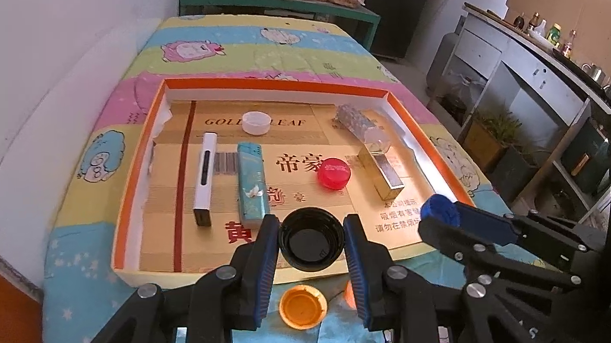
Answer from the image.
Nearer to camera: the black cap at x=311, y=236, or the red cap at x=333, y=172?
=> the black cap
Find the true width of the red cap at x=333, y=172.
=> ~2.9 centimeters
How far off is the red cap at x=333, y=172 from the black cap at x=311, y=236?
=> ~12.1 centimeters
